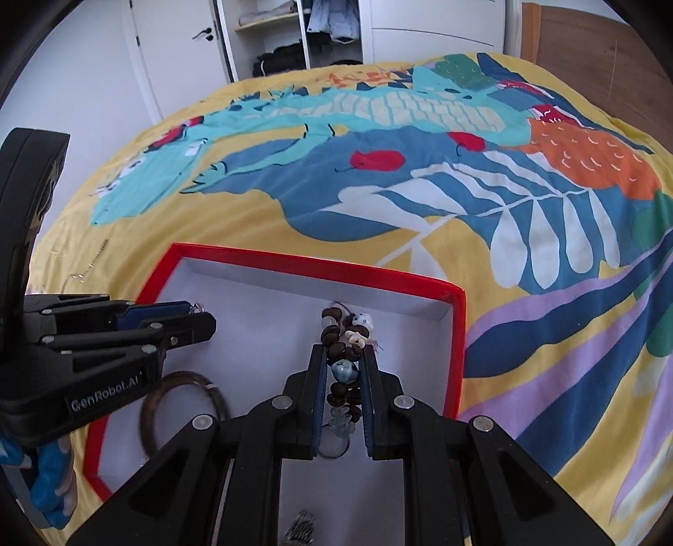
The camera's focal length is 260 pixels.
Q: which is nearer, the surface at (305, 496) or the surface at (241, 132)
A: The surface at (305, 496).
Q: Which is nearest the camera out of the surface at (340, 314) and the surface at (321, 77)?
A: The surface at (340, 314).
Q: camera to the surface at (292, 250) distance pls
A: Approximately 0.190 m.
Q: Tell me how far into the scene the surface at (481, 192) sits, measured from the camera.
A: Approximately 0.216 m.
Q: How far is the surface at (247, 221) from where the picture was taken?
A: Approximately 0.217 m.
